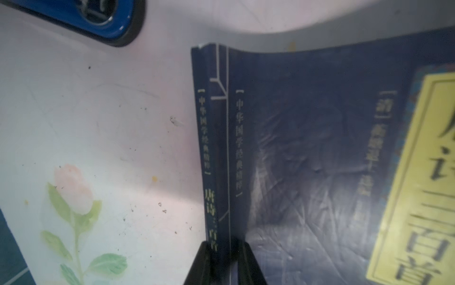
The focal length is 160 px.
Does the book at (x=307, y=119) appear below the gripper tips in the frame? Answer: No.
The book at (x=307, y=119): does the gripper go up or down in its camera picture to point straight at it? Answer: Shift up, then it points at the book at (x=307, y=119).
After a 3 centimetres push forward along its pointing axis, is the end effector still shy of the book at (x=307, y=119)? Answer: no
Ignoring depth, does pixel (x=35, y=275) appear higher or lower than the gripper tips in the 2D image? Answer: Pixel (x=35, y=275) is lower in the 2D image.
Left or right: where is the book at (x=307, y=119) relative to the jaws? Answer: I'm going with right.
